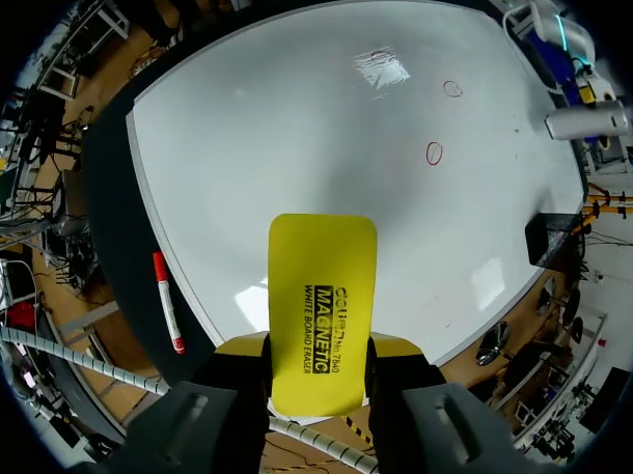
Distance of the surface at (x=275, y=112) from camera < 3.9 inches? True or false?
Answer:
False.
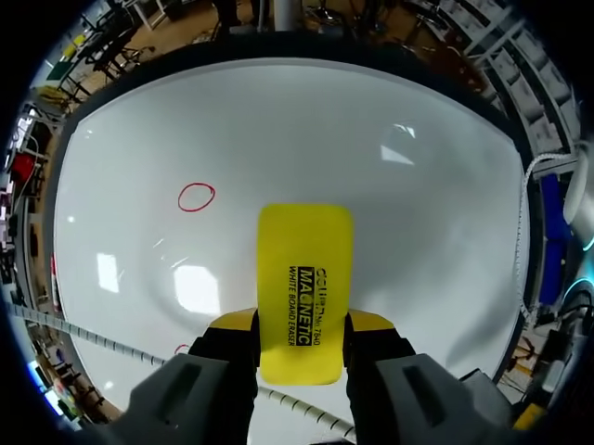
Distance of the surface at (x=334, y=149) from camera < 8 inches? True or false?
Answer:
True.
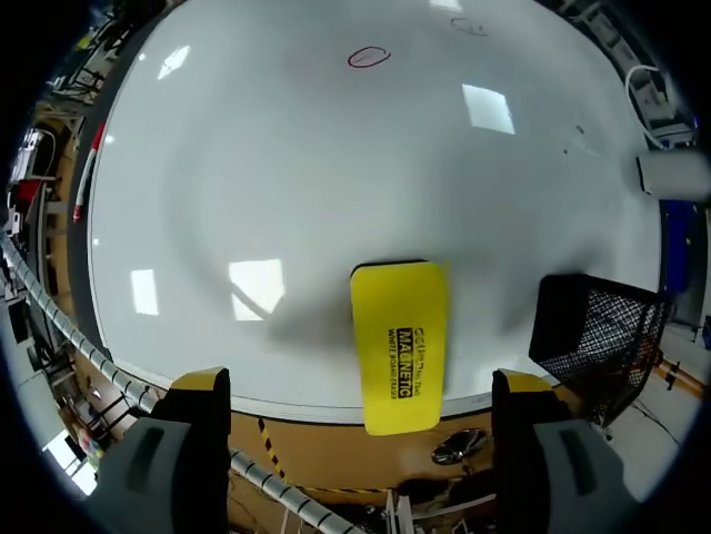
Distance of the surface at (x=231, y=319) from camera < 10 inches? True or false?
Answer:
True.
